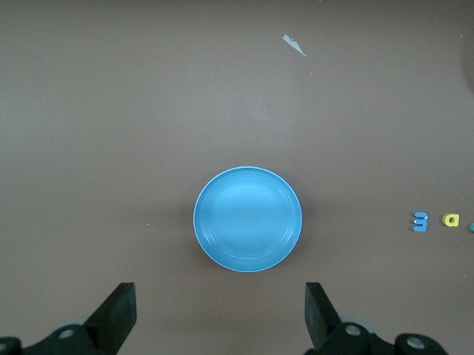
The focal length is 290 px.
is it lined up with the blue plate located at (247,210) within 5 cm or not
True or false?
True
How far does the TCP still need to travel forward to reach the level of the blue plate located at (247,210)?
I'd say 374 mm.
